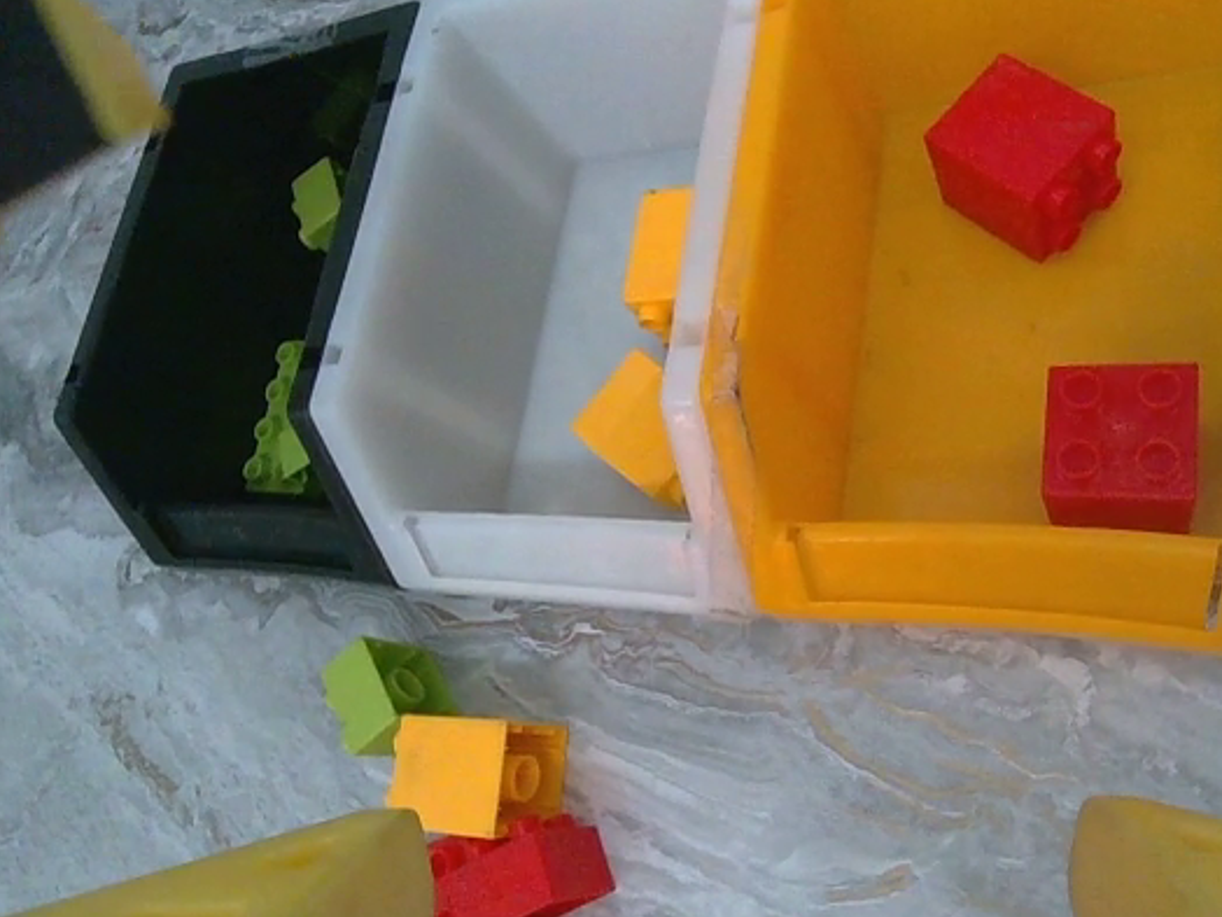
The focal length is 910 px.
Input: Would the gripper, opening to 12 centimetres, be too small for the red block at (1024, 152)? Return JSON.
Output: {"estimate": false}
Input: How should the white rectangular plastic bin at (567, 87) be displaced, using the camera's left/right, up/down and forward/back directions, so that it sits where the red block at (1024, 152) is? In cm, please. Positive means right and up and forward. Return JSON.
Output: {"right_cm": 13.1, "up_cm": -4.6, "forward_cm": -6.4}
